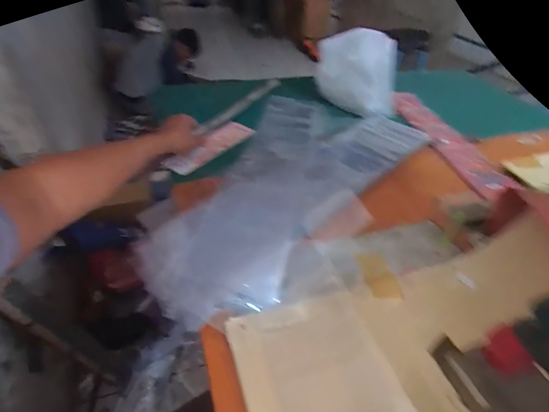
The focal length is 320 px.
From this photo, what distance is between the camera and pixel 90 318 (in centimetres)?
116.2

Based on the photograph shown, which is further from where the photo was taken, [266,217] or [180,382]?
[180,382]

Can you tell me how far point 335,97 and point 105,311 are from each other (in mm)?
1104

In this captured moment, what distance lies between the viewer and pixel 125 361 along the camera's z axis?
46.20 inches

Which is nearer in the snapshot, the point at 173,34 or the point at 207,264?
the point at 207,264

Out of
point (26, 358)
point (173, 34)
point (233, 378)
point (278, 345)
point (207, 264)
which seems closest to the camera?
point (233, 378)

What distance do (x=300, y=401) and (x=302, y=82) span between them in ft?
3.44

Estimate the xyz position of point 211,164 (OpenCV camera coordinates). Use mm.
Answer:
(-133, -87, 677)

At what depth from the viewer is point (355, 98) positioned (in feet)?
3.34

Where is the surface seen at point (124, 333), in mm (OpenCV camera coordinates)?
(-565, 480, 1199)

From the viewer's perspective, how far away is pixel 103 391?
1.12 metres

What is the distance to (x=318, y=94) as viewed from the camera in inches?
38.85

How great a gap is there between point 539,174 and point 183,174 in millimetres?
812

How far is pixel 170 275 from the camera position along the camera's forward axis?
436 mm

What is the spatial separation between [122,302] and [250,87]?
0.96 meters

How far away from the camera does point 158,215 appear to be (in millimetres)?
561

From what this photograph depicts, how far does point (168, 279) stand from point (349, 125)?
0.60m

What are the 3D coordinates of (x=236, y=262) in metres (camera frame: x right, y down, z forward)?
(-0.054, 0.082, 0.460)

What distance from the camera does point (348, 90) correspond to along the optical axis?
3.284 ft

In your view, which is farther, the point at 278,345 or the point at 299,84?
the point at 299,84

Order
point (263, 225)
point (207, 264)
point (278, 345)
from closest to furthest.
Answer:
point (278, 345) < point (207, 264) < point (263, 225)

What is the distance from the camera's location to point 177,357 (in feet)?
3.83

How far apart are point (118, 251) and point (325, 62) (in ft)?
2.90
